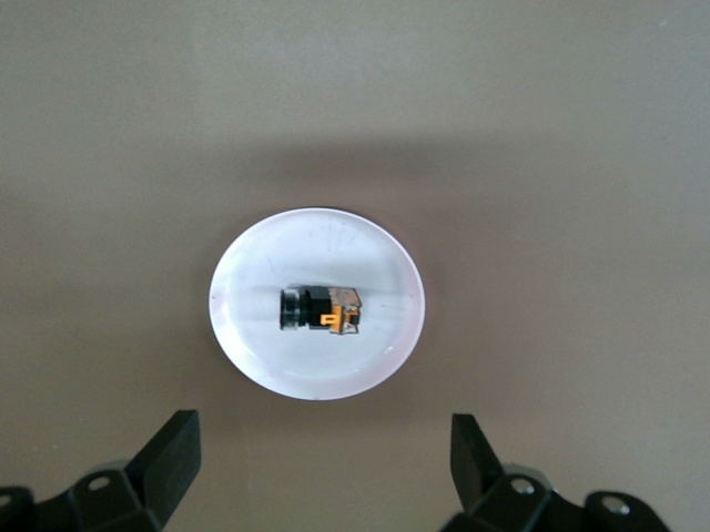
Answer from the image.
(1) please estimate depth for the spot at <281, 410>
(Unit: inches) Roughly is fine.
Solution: 17 inches
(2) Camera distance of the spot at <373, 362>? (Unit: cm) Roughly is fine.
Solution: 40 centimetres
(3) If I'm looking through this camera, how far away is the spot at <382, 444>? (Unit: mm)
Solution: 451 millimetres
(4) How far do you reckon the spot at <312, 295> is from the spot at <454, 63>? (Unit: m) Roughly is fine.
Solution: 0.21 metres
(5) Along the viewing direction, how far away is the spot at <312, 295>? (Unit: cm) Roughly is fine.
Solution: 36 centimetres
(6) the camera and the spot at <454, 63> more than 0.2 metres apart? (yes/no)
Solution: yes
